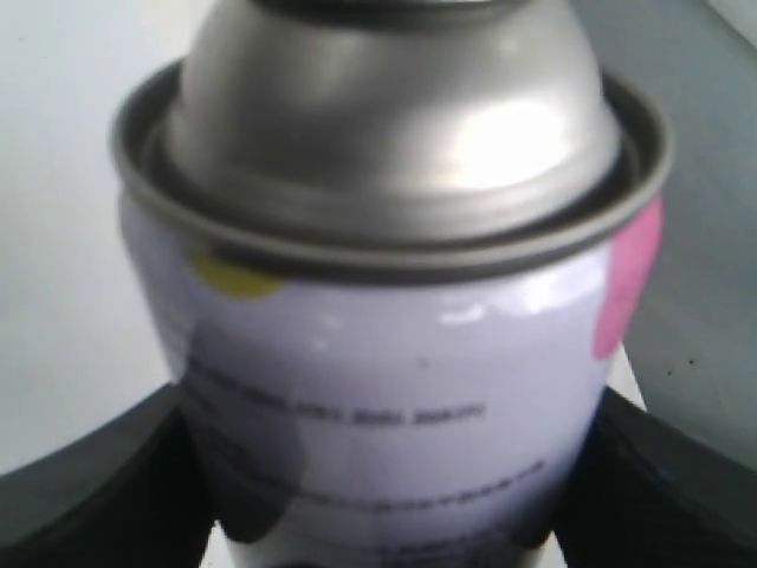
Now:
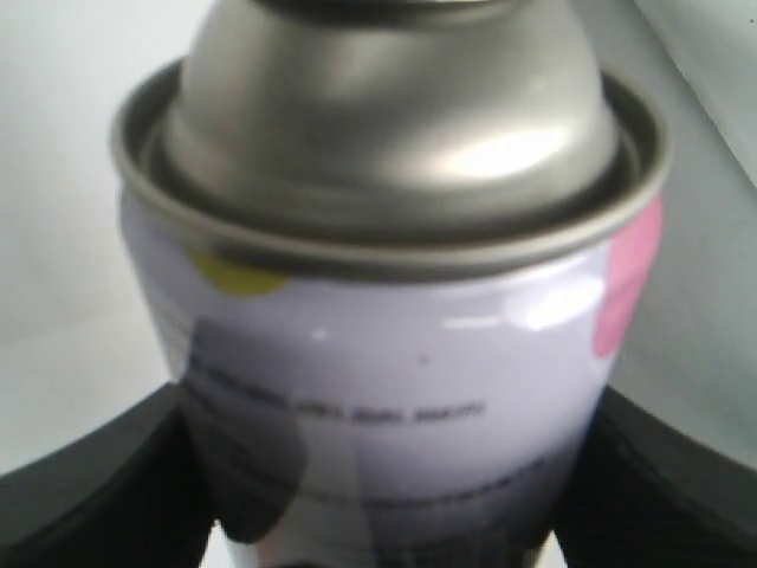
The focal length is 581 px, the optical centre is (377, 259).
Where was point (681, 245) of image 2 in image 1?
[690, 114]
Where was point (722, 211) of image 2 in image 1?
[721, 67]
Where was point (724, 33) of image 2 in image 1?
out of view
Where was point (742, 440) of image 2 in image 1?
out of view
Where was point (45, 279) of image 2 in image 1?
out of view
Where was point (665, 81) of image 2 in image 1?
out of view
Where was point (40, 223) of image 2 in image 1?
out of view
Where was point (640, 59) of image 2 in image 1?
out of view
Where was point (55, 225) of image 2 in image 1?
out of view
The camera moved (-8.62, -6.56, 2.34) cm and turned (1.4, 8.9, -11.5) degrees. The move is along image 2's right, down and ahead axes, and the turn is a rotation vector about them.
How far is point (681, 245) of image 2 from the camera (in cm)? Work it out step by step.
Same point in image 1: (690, 114)
Lens distortion: small
With the camera's turn undone = (690, 114) rotated by (-1.4, -8.9, 11.5) degrees = (600, 190)
Parallax in x = 600 - 681 = -81 px
Pixels from centre = 600 - 377 = 223 px
Depth = (focal length * move right - pixels from centre * move ahead) / parallax = (581 * (-8.62) - 223 * 2.34) / (-81) = (-5008.22 - 521.82) / (-81) = -5530.04 / (-81) = 68.3 cm
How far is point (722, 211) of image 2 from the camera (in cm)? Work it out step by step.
Same point in image 1: (721, 67)
Lens distortion: small
With the camera's turn undone = (721, 67) rotated by (-1.4, -8.9, 11.5) degrees = (634, 154)
Parallax in x = 634 - 722 = -88 px
Pixels from centre = 634 - 377 = 257 px
Depth = (focal length * move right - pixels from centre * move ahead) / parallax = (581 * (-8.62) - 257 * 2.34) / (-88) = (-5008.22 - 601.38) / (-88) = -5609.6 / (-88) = 63.7 cm
